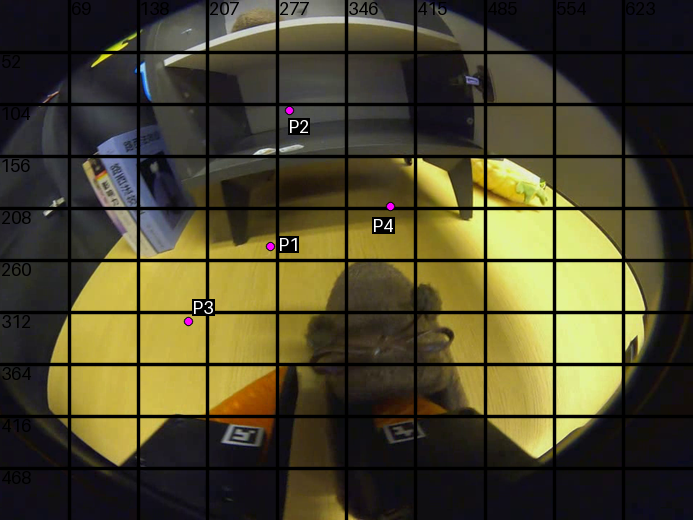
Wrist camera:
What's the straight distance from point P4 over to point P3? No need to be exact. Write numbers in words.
three hundred one millimetres
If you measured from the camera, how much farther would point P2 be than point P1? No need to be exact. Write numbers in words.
one hundred eight millimetres
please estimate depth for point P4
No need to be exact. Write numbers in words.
three hundred nineteen millimetres
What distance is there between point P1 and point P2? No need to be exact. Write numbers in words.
three hundred fifty-six millimetres
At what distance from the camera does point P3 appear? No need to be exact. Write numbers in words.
two hundred one millimetres
